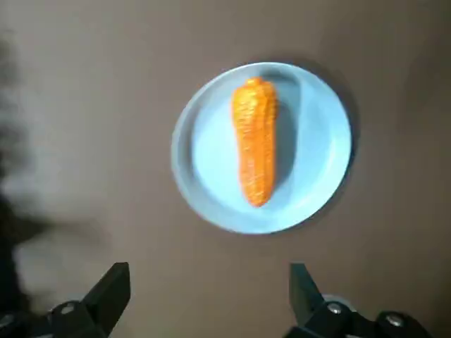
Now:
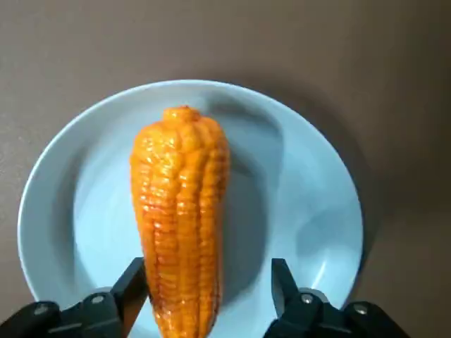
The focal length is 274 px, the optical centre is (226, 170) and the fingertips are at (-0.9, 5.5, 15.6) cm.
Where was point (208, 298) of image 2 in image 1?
[270, 172]
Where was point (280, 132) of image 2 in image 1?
[300, 84]
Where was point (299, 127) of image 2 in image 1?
[311, 79]
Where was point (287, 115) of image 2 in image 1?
[304, 74]
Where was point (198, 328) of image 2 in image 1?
[265, 190]
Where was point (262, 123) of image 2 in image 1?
[290, 81]
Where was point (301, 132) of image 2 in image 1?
[312, 82]
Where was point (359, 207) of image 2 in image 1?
[347, 119]
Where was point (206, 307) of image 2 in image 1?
[269, 177]
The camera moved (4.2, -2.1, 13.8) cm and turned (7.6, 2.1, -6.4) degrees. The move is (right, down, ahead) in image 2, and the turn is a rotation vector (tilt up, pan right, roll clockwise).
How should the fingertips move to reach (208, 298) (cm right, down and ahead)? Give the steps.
In image 1: (270, 172)
Lens distortion: small
Without the rotation = (270, 172) rotated by (-7.6, -2.1, 6.4) degrees = (258, 213)
Disparity in y = 213 - 298 = -85 px
Pixels from centre = 213 - 170 = 43 px
Depth = (focal length · move down - pixels from centre · move ahead) / disparity = (274 · (-2.1) - 43 · 13.8) / (-85) = (-575.4 - 593.4) / (-85) = -1168.8 / (-85) = 13.8 cm
Right of the camera = (x - centre x) · depth / focal length = (208 - 226) · 13.8 / 274 = -0.9 cm
Down from the camera = (y - centre y) · depth / focal length = (298 - 170) · 13.8 / 274 = 6.4 cm
Offset = (right, down, depth) - fingertips = (-0.9, 6.4, 13.8) - (-0.9, 5.5, 15.6) = (0.0, 0.9, -1.8) cm
Is that point where the fingertips would close? yes
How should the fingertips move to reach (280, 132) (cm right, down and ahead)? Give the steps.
In image 1: (300, 84)
Lens distortion: small
Without the rotation = (300, 84) rotated by (-7.6, -2.1, 6.4) degrees = (294, 131)
Disparity in x = 294 - 280 = 14 px
Pixels from centre = 294 - 226 = 68 px
Depth = (focal length · move right - pixels from centre · move ahead) / disparity = (274 · 4.2 - 68 · 13.8) / 14 = (1150.8 - 938.4) / 14 = 212.4 / 14 = 15.2 cm
Right of the camera = (x - centre x) · depth / focal length = (280 - 226) · 15.2 / 274 = 3.0 cm
Down from the camera = (y - centre y) · depth / focal length = (132 - 170) · 15.2 / 274 = -2.1 cm
Offset = (right, down, depth) - fingertips = (3.0, -2.1, 15.2) - (-0.9, 5.5, 15.6) = (3.9, -7.6, -0.4) cm
Is that point where the fingertips would close? no
